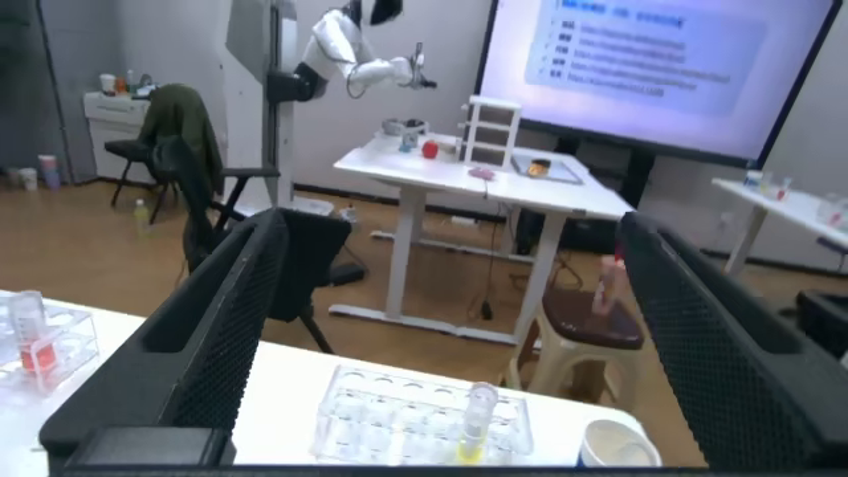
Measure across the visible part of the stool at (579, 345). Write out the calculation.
Physical size ≈ 40.1 cm
Edges: (526, 335), (639, 357)
Size in pixels = √((639 - 526)² + (357 - 335)²) = 115 px
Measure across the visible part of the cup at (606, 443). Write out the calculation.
Physical size ≈ 7.5 cm
Edges: (582, 443), (651, 443)
Size in pixels = 651 - 582 = 69 px
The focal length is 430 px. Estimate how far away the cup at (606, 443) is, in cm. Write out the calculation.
Depth = focal length · physical size / size in pixels = 430 · 7.5 / 69 = 46.7 cm
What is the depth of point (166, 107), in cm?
266.7
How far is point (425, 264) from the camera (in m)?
2.583
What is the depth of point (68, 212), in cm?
256.4
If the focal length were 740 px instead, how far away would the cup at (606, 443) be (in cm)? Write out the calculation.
Depth = focal length · physical size / size in pixels = 740 · 7.5 / 69 = 80.4 cm
